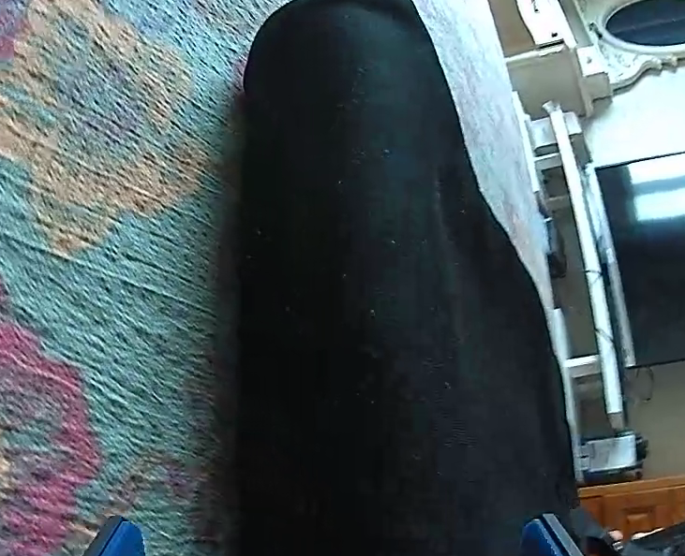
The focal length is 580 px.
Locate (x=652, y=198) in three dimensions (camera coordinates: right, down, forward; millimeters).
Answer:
(1110, -324, 1859)

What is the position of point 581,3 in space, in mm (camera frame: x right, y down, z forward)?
(1207, -1460, 2550)

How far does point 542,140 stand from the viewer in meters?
2.128

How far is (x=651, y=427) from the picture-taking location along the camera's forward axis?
1.725 meters

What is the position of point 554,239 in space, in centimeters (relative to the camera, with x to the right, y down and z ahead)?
(74.2, -15.4, 193.9)

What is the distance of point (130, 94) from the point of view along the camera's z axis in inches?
5.95

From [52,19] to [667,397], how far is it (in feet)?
6.753

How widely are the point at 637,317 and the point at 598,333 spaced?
15.0cm

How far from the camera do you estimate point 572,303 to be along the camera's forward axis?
6.065ft

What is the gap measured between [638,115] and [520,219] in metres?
1.933

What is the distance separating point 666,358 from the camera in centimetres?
154.9

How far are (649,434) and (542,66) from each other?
1.458m

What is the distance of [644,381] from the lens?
1799 millimetres

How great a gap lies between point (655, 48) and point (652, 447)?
1.828m

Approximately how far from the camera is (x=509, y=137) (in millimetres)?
839

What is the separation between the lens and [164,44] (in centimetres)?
16.6

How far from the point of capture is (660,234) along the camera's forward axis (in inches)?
69.90

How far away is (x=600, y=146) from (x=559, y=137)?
350 millimetres
